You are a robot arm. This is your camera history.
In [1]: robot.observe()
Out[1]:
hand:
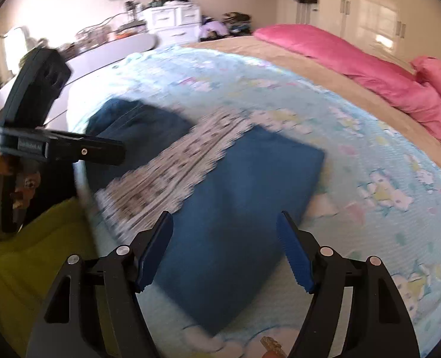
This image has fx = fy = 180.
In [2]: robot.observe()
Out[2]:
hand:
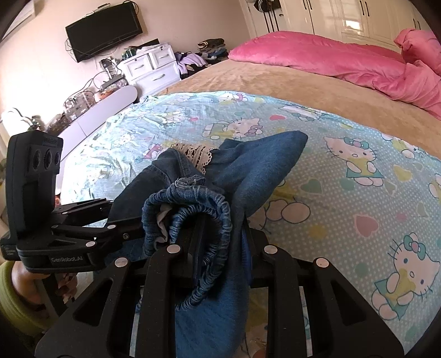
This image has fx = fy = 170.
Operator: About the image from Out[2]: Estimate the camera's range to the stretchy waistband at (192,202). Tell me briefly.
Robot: About 11.1 cm from the camera.
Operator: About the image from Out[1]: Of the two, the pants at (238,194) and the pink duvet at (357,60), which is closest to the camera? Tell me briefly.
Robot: The pants, it seems.
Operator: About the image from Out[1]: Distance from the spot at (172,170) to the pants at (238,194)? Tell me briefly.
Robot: Around 7.6 cm.
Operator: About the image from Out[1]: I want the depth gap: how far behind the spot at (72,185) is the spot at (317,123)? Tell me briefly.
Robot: Around 6.7 cm, I think.
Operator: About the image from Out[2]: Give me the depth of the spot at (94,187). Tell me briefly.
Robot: About 33.2 cm.
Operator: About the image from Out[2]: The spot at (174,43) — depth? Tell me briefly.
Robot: 157.9 cm.
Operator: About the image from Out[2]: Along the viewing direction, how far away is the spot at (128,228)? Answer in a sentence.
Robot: I'd estimate 11.4 cm.
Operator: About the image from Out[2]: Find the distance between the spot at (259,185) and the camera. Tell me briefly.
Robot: Somewhere near 12.8 cm.
